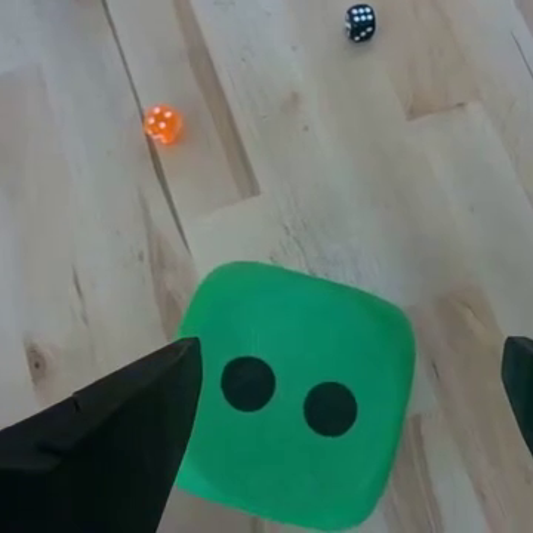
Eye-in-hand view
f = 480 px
With a horizontal ruler's zero at the left edge of the photo, which has the larger reading, the green die located at (305, 339) or the orange die located at (162, 119)?
Answer:
The green die
If the green die located at (305, 339) and the orange die located at (162, 119) were slid sideways until both sat on one line of sight from the camera, which would block the view of the other, the orange die located at (162, 119) or the green die located at (305, 339)?
Answer:
The green die
From the camera's perspective, is 'to the right of the green die located at (305, 339)' a wrong description of where the orange die located at (162, 119) is?
Answer:
Yes
In a depth map where nearer surfaces are rendered brighter, which of the orange die located at (162, 119) or the green die located at (305, 339) would appear brighter?
Answer:
The green die
